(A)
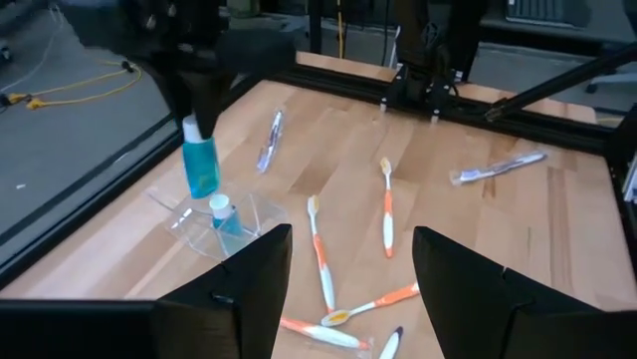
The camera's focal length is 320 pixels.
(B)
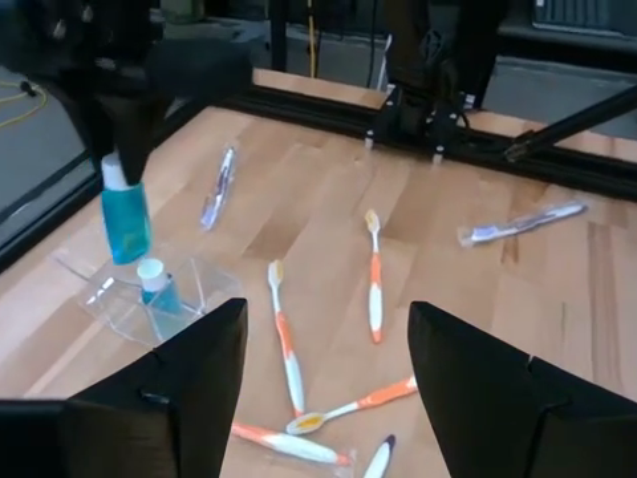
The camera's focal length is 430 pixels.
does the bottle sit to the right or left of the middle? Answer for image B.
left
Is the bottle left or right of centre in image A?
left
